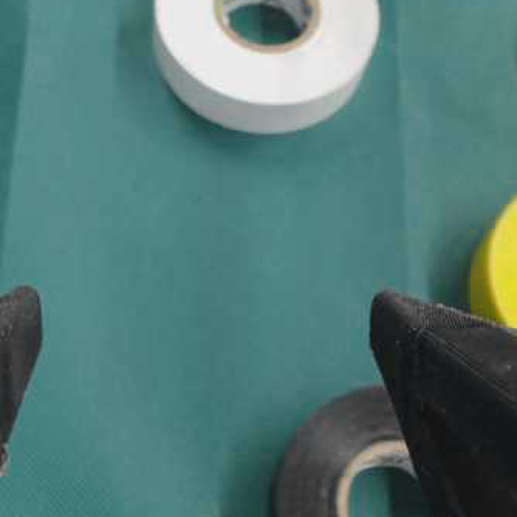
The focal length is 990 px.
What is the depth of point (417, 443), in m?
0.143
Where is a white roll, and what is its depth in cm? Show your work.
Location: (262, 89)
Edge pixels: (155, 26), (378, 26)
Span in pixels = 378 - 155 = 223 px
Actual span ≈ 7.4 cm
Depth = focal length × actual span / span in pixels = 990 × 7.4 / 223 = 32.9 cm
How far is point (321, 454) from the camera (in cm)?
27.2
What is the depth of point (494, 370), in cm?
11.4
